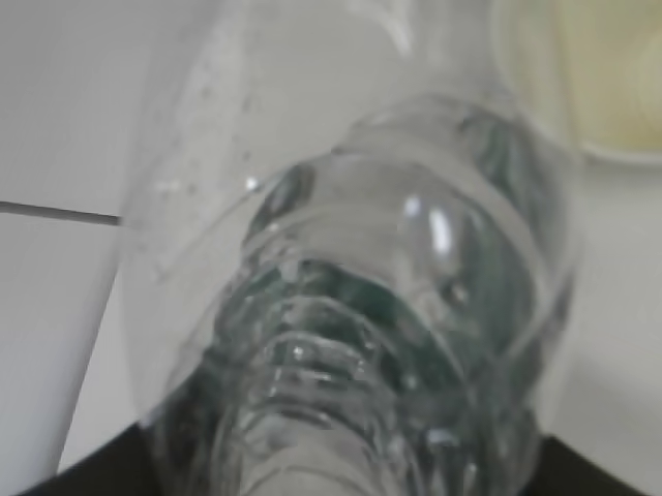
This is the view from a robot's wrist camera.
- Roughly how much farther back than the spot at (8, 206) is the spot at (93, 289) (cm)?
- 6.8 centimetres.
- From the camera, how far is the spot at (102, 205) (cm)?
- 40.9 centimetres.
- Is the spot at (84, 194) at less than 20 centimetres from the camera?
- No.
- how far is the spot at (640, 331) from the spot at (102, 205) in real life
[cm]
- 37.2 centimetres.
